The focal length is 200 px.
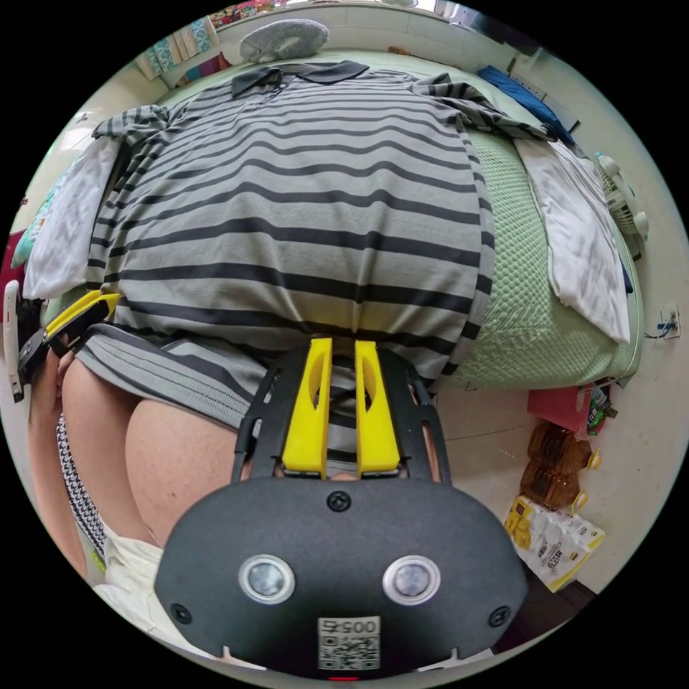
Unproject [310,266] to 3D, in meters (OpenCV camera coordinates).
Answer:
(-0.024, -0.053, 0.121)

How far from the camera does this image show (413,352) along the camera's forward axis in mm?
139

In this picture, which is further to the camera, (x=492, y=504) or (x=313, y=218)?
(x=492, y=504)

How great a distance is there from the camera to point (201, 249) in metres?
0.115

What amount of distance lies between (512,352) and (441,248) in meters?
0.116

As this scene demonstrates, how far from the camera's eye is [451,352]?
13.5cm

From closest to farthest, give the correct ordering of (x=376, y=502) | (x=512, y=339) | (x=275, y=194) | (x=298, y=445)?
(x=376, y=502)
(x=298, y=445)
(x=275, y=194)
(x=512, y=339)

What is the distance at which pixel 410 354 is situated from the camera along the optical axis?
5.54 inches

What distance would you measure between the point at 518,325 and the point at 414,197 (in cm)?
13.1

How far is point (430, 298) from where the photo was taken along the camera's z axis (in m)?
0.121

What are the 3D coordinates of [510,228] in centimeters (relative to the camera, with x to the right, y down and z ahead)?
(14.2, -10.5, 12.0)

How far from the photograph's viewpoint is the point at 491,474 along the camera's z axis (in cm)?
56.9

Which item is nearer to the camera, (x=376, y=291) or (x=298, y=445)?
(x=298, y=445)

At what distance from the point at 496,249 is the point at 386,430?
157 mm

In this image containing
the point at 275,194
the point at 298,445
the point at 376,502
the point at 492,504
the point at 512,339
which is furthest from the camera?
the point at 492,504

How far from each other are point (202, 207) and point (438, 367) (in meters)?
0.228

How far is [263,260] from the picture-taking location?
0.381 ft

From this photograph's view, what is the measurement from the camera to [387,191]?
10.9 centimetres

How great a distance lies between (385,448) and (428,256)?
113mm

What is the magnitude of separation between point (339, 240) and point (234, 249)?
0.071 meters

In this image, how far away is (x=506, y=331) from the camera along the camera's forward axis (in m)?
0.134

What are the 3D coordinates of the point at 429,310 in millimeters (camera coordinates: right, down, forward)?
(54, -26, 125)

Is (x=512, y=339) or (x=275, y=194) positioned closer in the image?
(x=275, y=194)
